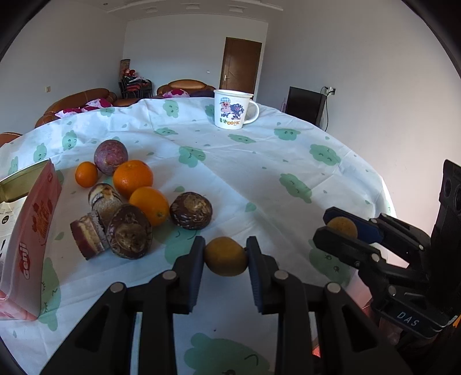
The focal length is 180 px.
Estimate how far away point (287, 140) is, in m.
0.373
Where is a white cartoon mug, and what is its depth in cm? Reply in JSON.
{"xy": [231, 104], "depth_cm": 38.2}
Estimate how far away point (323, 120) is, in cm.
145.9
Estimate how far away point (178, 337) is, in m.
0.083
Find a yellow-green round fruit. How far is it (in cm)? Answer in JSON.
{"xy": [226, 258], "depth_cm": 10.1}
